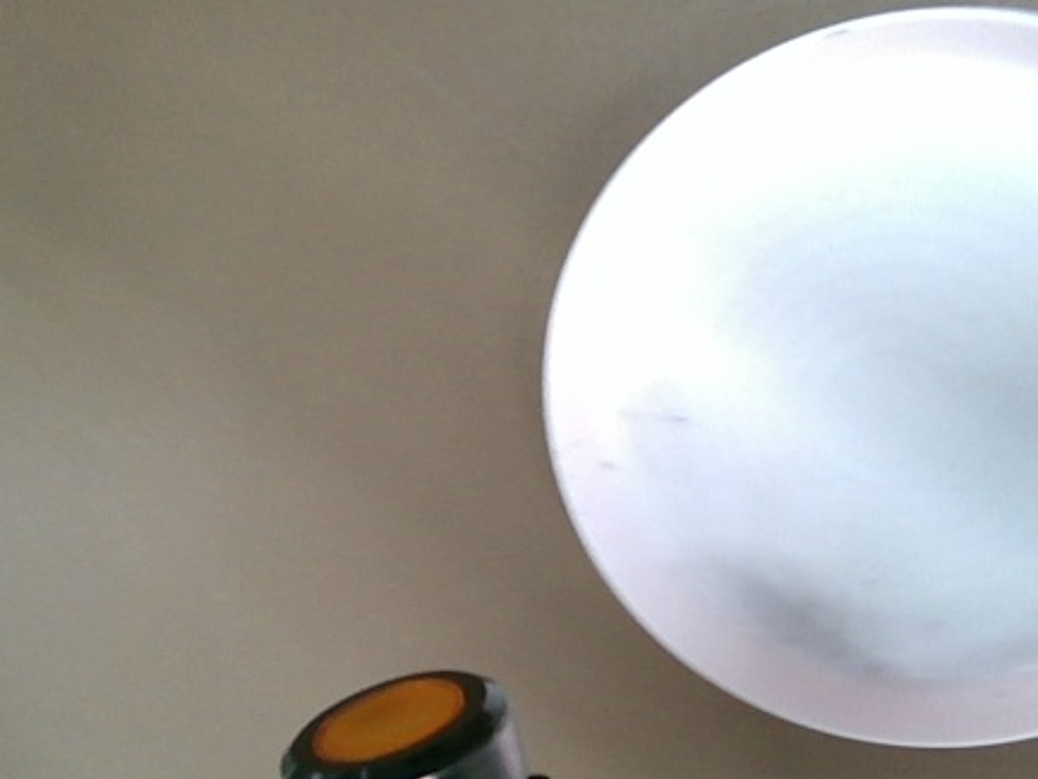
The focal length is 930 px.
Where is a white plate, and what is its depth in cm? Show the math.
Pixel: (916, 336)
Edges: (916, 13), (916, 744)
Apparent span = 744 - 13 = 731 px
Physical span ≈ 18.3 cm
Depth = focal length × physical span / apparent span = 930 × 18.3 / 731 = 23.3 cm
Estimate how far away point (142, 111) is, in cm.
33.5
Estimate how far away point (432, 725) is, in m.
0.135
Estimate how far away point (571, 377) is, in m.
0.275
